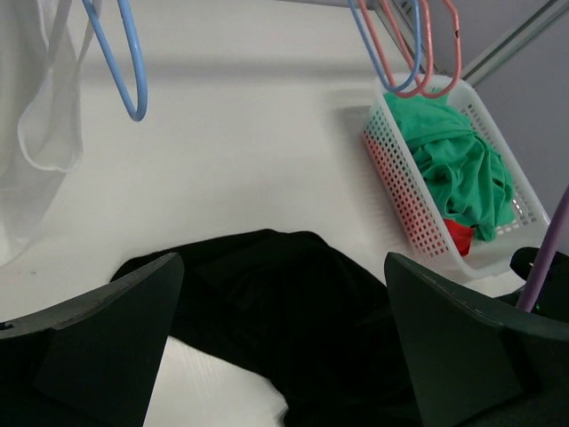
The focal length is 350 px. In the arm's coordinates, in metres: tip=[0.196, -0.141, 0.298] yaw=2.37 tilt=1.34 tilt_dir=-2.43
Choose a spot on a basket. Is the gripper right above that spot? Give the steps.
Basket: pixel (436, 251)
Going straight down, the gripper lands at: (192, 334)
Offset right in the picture: about 0.335 m
Offset up in the picture: about 0.129 m
Picture right, in the arm's axes = (cos(yaw), sin(yaw)) = (cos(2.37), sin(2.37)) = (-0.717, 0.697)
Picture up, in the arm's axes = (-sin(yaw), cos(yaw)) = (-0.697, -0.717)
Move = offset right * picture right + offset up * picture up = 0.335 * (-0.717, 0.697) + 0.129 * (-0.697, -0.717) = (-0.330, 0.141) m
Goal = tip + move = (0.196, -0.141) + (-0.330, 0.141) = (-0.134, 0.000) m
Length of the move = sqrt((-0.330)^2 + 0.141^2) = 0.359 m
Lined up (within 0.02 m)? 0.359 >= 0.02, so no
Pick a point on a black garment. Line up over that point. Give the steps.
Black garment: pixel (273, 302)
Going straight down, the gripper lands at: (192, 334)
Offset right in the picture: about 0.094 m
Offset up in the picture: about 0.043 m
Picture right, in the arm's axes = (cos(yaw), sin(yaw)) = (cos(2.37), sin(2.37)) = (-0.717, 0.697)
Picture up, in the arm's axes = (-sin(yaw), cos(yaw)) = (-0.697, -0.717)
Move = offset right * picture right + offset up * picture up = 0.094 * (-0.717, 0.697) + 0.043 * (-0.697, -0.717) = (-0.097, 0.035) m
Goal = tip + move = (0.196, -0.141) + (-0.097, 0.035) = (0.099, -0.106) m
Length of the move = sqrt((-0.097)^2 + 0.035^2) = 0.103 m
Lined up before the move (within 0.02 m)? 0.103 >= 0.02, so no
